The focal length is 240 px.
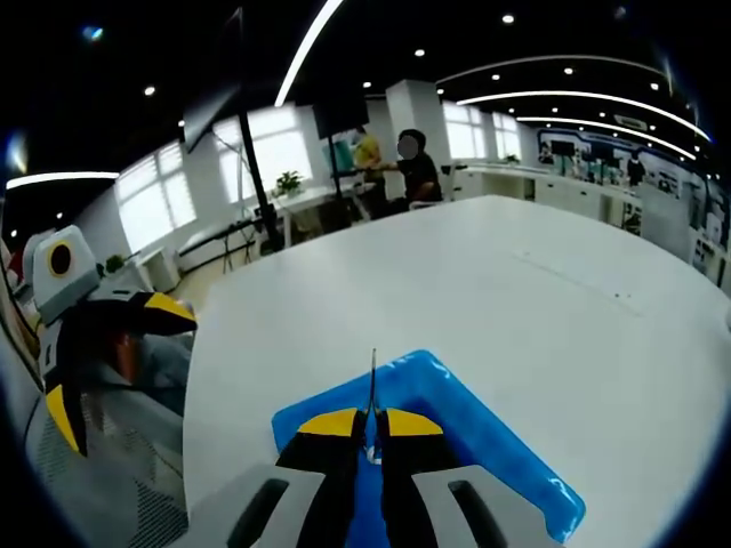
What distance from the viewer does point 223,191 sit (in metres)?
3.22

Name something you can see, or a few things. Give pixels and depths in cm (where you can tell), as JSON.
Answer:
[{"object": "container", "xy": [492, 451], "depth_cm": 11.0}, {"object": "tweezers", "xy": [372, 387]}]

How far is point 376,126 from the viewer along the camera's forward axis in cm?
379.3

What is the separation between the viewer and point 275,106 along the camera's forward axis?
3009 millimetres

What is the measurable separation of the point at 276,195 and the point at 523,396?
332.1 cm

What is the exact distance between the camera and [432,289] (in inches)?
13.51

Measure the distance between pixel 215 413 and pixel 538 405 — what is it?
315mm

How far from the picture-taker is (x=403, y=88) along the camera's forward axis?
9.386ft

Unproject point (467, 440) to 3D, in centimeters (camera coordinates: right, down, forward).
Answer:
(6.7, 10.0, 13.3)

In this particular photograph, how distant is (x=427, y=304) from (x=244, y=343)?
0.26 meters

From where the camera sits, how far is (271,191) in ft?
11.51

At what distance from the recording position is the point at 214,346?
304mm

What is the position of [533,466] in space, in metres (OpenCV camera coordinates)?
(0.087, 0.091, 0.080)

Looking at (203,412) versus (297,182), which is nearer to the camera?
(203,412)

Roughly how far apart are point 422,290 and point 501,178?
3199 mm

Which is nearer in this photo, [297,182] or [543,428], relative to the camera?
[543,428]

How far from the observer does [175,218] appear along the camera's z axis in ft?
9.68

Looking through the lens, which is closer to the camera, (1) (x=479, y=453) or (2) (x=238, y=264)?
(1) (x=479, y=453)
